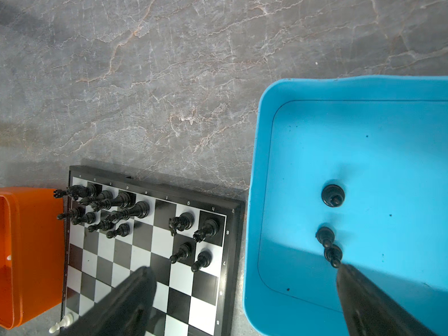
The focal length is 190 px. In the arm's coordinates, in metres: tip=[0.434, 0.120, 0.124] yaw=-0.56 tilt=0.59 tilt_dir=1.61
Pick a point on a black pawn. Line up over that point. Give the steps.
Black pawn: at (203, 262)
Going straight down, the gripper lands at: (280, 220)
Gap right in the picture ≈ -0.076 m
Gap up in the picture ≈ -0.042 m
Picture right, in the arm's axes = (cos(yaw), sin(yaw)) = (cos(-0.56), sin(-0.56)) = (0.847, -0.531)
Picture up, in the arm's axes = (-sin(yaw), cos(yaw)) = (0.531, 0.847)
Move = gap right · picture right + gap up · picture up = -0.076 · (0.847, -0.531) + (-0.042) · (0.531, 0.847) = (-0.087, 0.005) m
Goal = tip + move = (0.434, 0.120) + (-0.087, 0.005) = (0.347, 0.125) m
Distance to move = √((-0.087)² + 0.005²) = 0.087 m
Already lined up (within 0.02 m)? 0.087 ≥ 0.02, so no
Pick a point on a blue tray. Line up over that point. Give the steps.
Blue tray: at (416, 142)
Going straight down, the gripper lands at: (280, 220)
Gap right in the picture ≈ 0.113 m
Gap up in the picture ≈ 0.068 m
Picture right, in the arm's axes = (cos(yaw), sin(yaw)) = (cos(-0.56), sin(-0.56)) = (0.847, -0.531)
Picture up, in the arm's axes = (-sin(yaw), cos(yaw)) = (0.531, 0.847)
Move = gap right · picture right + gap up · picture up = 0.113 · (0.847, -0.531) + 0.068 · (0.531, 0.847) = (0.132, -0.002) m
Goal = tip + move = (0.434, 0.120) + (0.132, -0.002) = (0.566, 0.118) m
Distance to move = √(0.132² + (-0.002)²) = 0.132 m
Already lined up (within 0.02 m)? 0.132 ≥ 0.02, so no
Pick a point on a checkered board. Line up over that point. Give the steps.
Checkered board: at (193, 302)
Going straight down, the gripper lands at: (280, 220)
Gap right in the picture ≈ -0.097 m
Gap up in the picture ≈ -0.093 m
Picture right, in the arm's axes = (cos(yaw), sin(yaw)) = (cos(-0.56), sin(-0.56)) = (0.847, -0.531)
Picture up, in the arm's axes = (-sin(yaw), cos(yaw)) = (0.531, 0.847)
Move = gap right · picture right + gap up · picture up = -0.097 · (0.847, -0.531) + (-0.093) · (0.531, 0.847) = (-0.132, -0.027) m
Goal = tip + move = (0.434, 0.120) + (-0.132, -0.027) = (0.302, 0.093) m
Distance to move = √((-0.132)² + (-0.027)²) = 0.135 m
Already lined up (within 0.02 m)? 0.135 ≥ 0.02, so no
